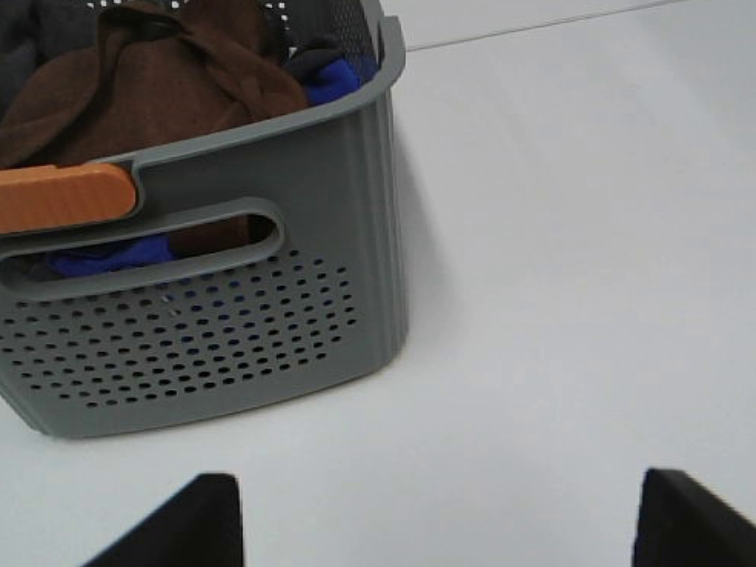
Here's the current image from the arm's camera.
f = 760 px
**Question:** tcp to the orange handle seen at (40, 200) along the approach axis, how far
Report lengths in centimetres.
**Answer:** About 18.9 centimetres along the axis.

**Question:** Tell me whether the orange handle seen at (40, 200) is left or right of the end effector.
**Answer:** Should be left.

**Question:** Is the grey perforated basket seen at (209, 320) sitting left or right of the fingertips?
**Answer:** Easy: left.

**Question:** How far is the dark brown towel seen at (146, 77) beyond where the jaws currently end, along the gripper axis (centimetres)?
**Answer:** Approx. 39.7 centimetres.

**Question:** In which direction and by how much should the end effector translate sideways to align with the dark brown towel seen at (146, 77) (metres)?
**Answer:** From here, 0.173 metres to the left.

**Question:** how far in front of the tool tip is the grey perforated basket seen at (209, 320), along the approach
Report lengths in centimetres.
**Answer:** I'd say 25.0 centimetres.

